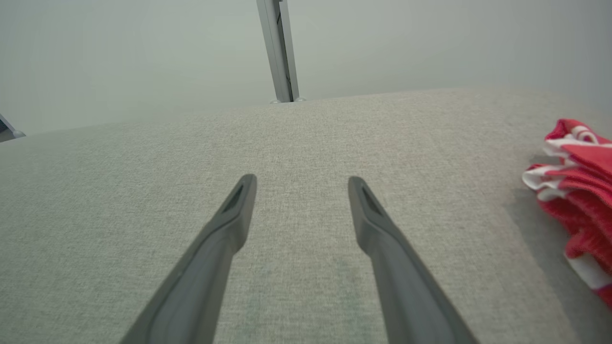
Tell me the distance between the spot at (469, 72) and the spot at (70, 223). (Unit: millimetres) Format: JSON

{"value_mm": 765}

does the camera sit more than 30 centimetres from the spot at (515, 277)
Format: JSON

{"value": false}

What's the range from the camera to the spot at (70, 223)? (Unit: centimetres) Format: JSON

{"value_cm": 19.4}

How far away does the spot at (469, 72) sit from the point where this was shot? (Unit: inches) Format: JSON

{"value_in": 22.2}

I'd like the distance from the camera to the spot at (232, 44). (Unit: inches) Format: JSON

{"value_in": 22.3}

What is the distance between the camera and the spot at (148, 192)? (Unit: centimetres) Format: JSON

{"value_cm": 21.3}

